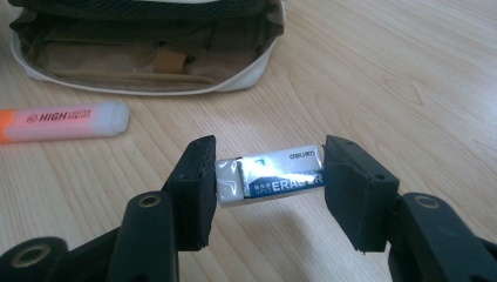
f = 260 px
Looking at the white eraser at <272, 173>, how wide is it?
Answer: 1.6 cm
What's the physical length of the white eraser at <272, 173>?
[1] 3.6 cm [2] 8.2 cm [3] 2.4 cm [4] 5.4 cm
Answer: [1]
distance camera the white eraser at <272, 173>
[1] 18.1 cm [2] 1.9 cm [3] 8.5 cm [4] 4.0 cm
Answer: [3]
